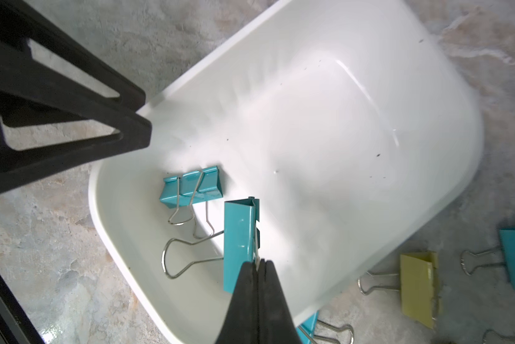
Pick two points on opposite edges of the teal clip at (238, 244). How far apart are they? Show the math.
Physical size ≈ 2.1 cm
Edges: (224, 244), (259, 245)
Apparent size = √((259 − 224)² + (245 − 244)²) = 35 px
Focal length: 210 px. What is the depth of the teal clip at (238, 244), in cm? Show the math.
Distance from the camera = focal length × physical size ÷ apparent size = 210 × 2.1 ÷ 35 = 12.6 cm
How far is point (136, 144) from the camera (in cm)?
12.2
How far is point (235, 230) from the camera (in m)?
0.12
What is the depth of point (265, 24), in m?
0.14
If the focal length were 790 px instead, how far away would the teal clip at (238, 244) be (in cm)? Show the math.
Distance from the camera = focal length × physical size ÷ apparent size = 790 × 2.1 ÷ 35 = 47.4 cm
